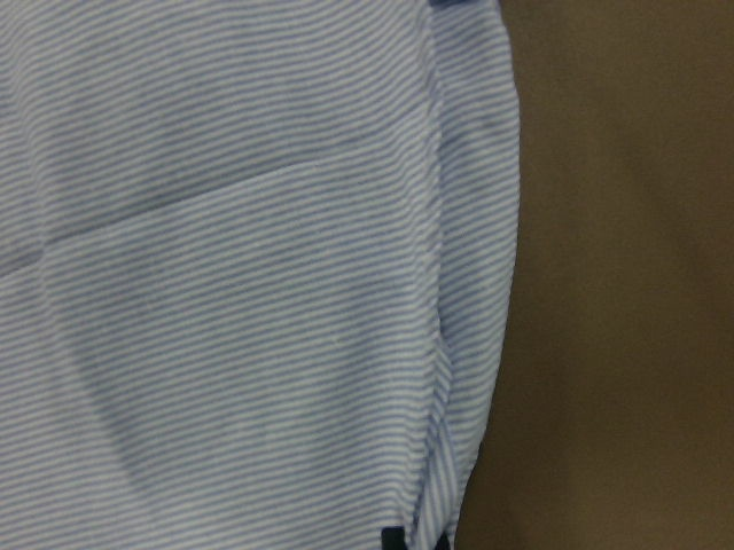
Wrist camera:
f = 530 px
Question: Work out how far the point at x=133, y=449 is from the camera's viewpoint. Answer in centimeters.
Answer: About 15.1 centimetres.

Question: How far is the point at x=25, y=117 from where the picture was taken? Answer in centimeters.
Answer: About 15.8 centimetres.

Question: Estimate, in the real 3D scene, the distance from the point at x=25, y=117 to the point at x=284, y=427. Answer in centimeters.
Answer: About 12.0 centimetres.

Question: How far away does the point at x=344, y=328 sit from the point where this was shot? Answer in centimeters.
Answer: About 15.0 centimetres.

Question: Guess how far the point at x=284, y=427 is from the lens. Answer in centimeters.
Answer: About 14.9 centimetres.

